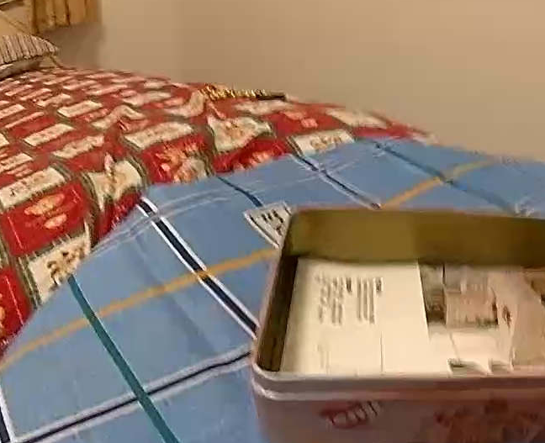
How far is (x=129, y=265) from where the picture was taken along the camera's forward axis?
0.360 m

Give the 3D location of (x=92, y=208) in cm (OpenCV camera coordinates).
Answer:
(-16.9, -1.7, 46.6)

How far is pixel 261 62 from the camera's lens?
207.1 cm

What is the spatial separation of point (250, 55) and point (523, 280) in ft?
6.440

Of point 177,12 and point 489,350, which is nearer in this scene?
point 489,350

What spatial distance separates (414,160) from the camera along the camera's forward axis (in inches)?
18.71

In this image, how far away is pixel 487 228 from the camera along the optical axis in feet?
1.033

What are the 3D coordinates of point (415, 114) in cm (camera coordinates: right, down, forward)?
(44.2, -35.5, 160.8)

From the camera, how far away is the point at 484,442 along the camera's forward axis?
0.658 ft

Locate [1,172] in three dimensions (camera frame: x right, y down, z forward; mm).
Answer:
(-379, -83, 650)

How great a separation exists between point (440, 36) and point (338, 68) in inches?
16.96

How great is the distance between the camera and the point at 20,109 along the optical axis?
1066 millimetres

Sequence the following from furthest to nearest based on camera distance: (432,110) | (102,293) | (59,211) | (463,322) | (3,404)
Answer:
1. (432,110)
2. (59,211)
3. (102,293)
4. (463,322)
5. (3,404)

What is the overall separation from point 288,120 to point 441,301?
0.396 meters

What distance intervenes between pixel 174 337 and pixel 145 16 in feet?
8.002

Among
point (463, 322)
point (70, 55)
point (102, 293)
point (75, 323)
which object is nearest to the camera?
point (463, 322)

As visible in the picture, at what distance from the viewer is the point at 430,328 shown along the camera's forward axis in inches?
11.17

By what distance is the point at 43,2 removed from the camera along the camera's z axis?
194.5 cm

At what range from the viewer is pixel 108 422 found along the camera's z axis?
0.779 feet

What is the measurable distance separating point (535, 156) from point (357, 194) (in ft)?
3.710

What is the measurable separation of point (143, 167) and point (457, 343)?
1.236ft

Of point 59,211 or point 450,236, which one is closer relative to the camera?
point 450,236
